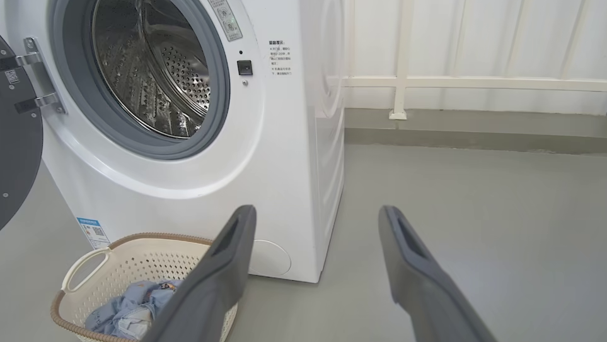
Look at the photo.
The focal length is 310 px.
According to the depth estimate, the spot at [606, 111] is 117.9cm from the camera.
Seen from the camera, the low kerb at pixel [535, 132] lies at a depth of 109.8cm.
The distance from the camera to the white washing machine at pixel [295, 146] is 48.4cm.
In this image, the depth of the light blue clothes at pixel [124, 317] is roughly 55.1cm.
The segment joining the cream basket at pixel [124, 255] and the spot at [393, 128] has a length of 98.1cm.
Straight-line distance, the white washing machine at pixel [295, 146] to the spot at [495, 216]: 63.8cm.
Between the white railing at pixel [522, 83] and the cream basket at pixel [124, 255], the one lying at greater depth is the white railing.
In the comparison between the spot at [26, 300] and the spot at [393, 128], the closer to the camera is the spot at [26, 300].
